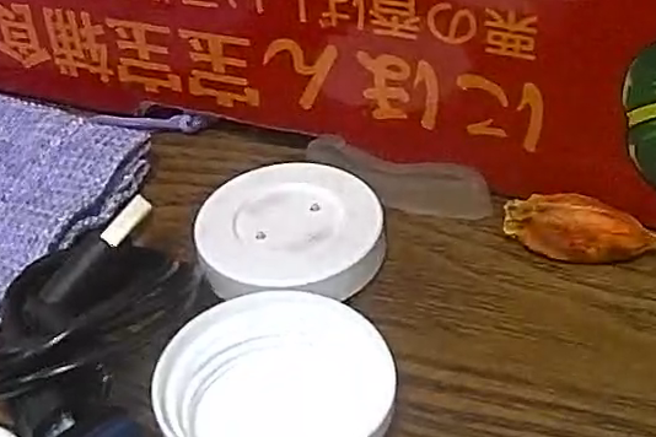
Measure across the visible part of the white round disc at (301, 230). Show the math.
Actual span ≈ 4.1 cm
Edge pixels: (192, 229), (385, 232)
Apparent span = sqrt((385 - 192)^2 + (232 - 229)^2) = 193 px
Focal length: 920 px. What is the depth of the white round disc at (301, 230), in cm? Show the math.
Distance from the camera = focal length * actual span / apparent span = 920 * 4.1 / 193 = 19.5 cm
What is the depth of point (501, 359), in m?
0.17
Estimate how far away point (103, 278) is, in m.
0.17
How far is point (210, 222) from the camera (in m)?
0.19
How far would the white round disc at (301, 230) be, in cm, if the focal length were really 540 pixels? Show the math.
Distance from the camera = focal length * actual span / apparent span = 540 * 4.1 / 193 = 11.5 cm
